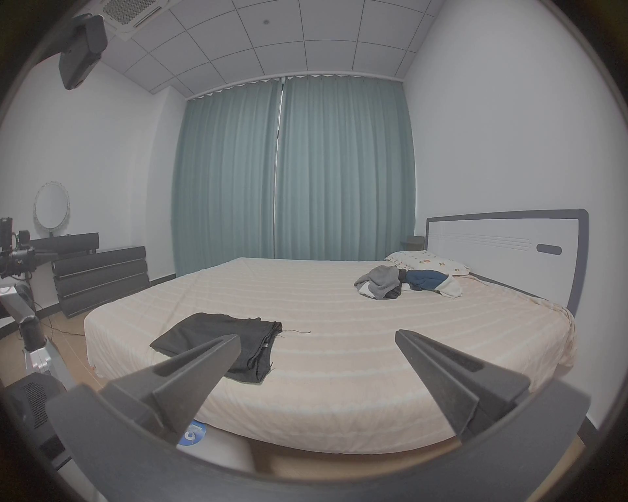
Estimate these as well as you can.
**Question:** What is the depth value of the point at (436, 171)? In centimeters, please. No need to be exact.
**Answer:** 137 centimeters or so.

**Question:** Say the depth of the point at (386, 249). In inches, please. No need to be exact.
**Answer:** Roughly 75 inches from the viewpoint.

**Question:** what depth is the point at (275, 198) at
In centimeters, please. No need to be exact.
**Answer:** Approximately 188 centimeters.

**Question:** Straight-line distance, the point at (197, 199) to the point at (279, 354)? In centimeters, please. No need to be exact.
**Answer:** Best guess: 236 centimeters.

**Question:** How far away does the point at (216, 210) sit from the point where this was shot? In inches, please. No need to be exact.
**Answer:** Close to 77 inches.

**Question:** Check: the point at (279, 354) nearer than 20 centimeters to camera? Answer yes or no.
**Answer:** No.

